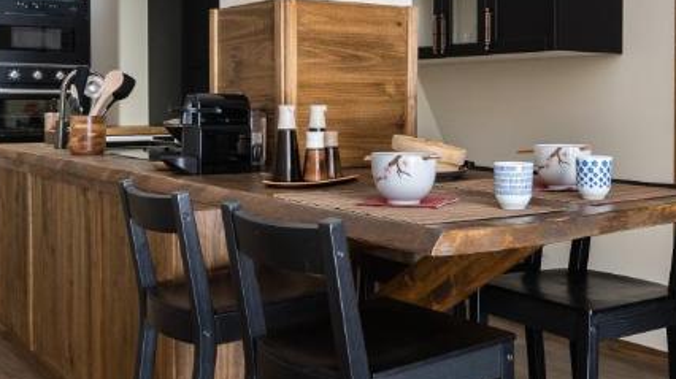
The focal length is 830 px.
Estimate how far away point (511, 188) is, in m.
1.550
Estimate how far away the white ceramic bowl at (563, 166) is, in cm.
185.2
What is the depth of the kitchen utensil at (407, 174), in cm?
158.9
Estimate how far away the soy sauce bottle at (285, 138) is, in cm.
199.6
